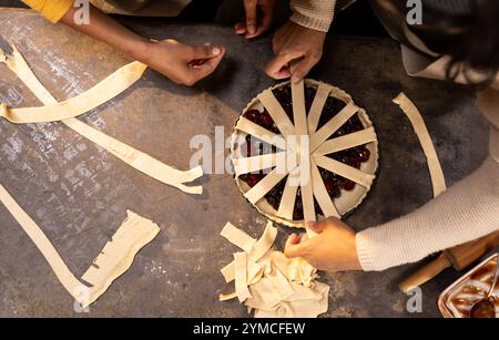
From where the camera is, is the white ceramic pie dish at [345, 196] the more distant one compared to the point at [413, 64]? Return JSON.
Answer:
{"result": true}
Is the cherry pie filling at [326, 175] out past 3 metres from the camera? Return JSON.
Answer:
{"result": false}
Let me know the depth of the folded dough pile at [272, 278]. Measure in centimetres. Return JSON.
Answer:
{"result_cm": 131.5}
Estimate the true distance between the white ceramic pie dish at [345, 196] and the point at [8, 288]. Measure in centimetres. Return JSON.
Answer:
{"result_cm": 61.6}
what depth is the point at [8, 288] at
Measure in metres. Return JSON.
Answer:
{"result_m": 1.325}
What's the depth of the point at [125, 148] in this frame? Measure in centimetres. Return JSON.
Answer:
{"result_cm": 137.0}
